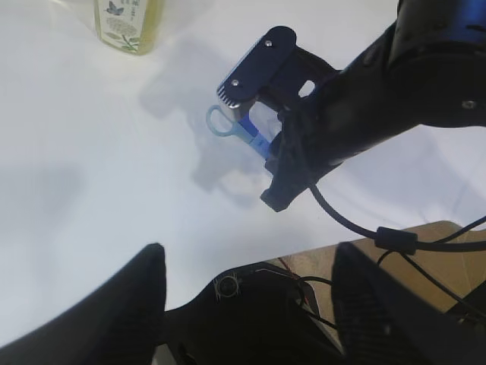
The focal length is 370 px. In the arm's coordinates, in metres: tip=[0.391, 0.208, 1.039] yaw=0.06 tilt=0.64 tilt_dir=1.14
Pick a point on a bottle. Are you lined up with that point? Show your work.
Bottle: pixel (127, 23)
Where the gripper would land if it went straight down: (155, 249)
Gap right in the image ≈ -0.044 m
Gap up in the image ≈ 0.207 m
Image right, in the arm's axes = (cos(yaw), sin(yaw)) = (cos(0.06), sin(0.06)) = (0.998, 0.060)
Image up, in the arm's axes = (-sin(yaw), cos(yaw)) = (-0.060, 0.998)
Move = gap right × image right + gap up × image up = -0.044 × (0.998, 0.060) + 0.207 × (-0.060, 0.998) = (-0.056, 0.204) m
Target = tip + move = (0.391, 0.208) + (-0.056, 0.204) = (0.335, 0.412) m
Distance to move = √((-0.056)² + 0.204²) = 0.212 m
Lined up (within 0.02 m)? 0.212 ≥ 0.02, so no
